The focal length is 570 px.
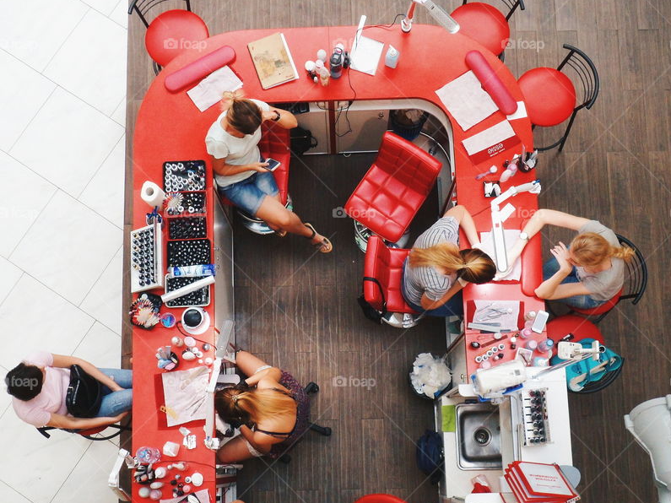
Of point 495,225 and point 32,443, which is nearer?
point 495,225

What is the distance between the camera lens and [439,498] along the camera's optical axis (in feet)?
13.3

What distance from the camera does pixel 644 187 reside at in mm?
4590

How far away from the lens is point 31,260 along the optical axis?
4489 mm

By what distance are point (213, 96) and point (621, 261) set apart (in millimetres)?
2762

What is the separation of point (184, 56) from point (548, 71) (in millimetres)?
2606

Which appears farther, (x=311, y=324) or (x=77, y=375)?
(x=311, y=324)

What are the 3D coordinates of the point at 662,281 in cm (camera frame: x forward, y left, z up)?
(443, -256, -24)

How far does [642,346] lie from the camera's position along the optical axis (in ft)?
14.2

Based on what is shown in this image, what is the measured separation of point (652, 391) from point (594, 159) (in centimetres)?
188

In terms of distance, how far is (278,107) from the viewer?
3966 mm

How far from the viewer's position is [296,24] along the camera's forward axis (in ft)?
16.1

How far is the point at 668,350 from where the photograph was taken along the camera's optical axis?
4.31m

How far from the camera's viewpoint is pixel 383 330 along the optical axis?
14.4 feet

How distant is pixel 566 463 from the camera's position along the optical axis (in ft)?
10.4

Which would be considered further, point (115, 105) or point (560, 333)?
point (115, 105)

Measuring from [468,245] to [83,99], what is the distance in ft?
11.2

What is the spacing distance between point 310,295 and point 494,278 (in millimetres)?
1559

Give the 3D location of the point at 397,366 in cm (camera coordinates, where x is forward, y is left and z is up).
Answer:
(433, -48, -89)

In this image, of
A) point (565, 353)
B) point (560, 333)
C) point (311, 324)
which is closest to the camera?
point (565, 353)

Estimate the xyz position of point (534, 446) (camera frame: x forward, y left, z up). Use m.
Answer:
(3.16, -1.12, -1.10)

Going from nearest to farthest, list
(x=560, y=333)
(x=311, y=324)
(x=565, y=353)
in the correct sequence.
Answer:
(x=565, y=353), (x=560, y=333), (x=311, y=324)

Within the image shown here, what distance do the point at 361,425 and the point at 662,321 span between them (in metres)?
2.47
